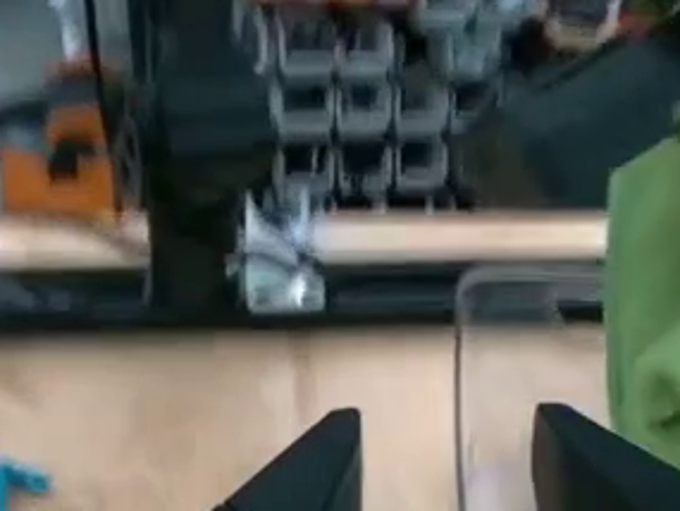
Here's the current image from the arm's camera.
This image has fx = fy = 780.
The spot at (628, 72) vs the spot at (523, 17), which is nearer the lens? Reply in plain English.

The spot at (628, 72) is the nearer one.

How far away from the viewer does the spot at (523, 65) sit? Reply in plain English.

Roughly 87 inches from the viewpoint.

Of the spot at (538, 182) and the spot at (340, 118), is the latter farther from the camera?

yes

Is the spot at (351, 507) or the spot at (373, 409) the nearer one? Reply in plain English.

The spot at (351, 507) is closest.

